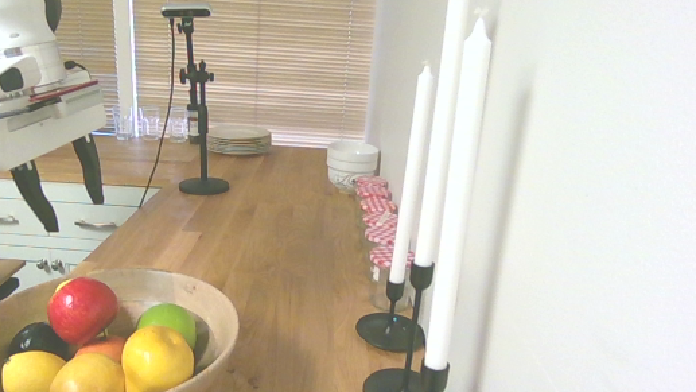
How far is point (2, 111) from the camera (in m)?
0.58
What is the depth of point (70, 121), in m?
0.68
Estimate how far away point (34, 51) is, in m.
0.60
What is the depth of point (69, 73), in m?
0.70
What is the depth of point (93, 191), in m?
0.74
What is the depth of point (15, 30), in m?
0.59
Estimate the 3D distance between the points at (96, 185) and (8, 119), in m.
0.16
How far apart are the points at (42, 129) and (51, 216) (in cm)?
10.7
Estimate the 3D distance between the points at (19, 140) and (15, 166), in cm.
3.3
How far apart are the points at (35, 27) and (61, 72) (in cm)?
5.6
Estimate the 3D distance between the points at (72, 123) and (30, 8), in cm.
14.5
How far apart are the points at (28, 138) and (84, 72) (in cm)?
14.9
